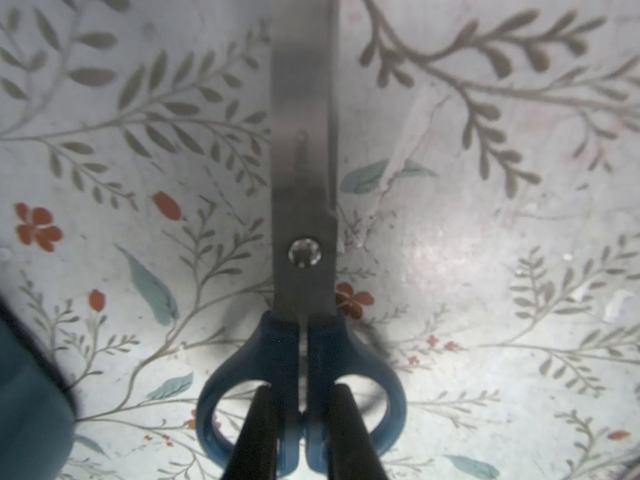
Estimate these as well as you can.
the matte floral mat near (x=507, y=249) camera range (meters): 0.083
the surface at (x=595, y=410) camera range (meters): 0.106
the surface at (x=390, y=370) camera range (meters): 0.087
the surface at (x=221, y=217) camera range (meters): 0.081
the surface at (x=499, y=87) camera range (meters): 0.066
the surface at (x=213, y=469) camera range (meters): 0.137
